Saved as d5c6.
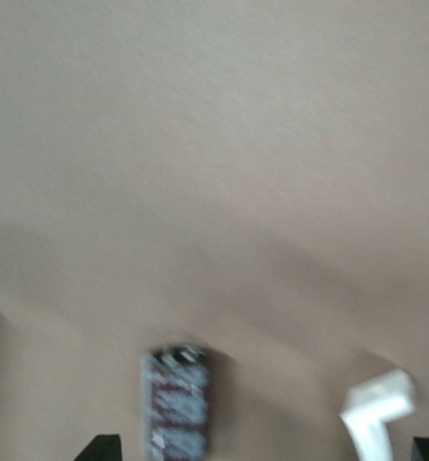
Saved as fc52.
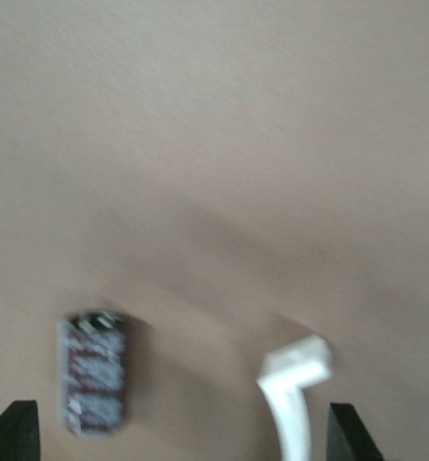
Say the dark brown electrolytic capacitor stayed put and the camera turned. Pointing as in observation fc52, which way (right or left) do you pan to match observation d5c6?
Left.
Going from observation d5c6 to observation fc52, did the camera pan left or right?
Right.
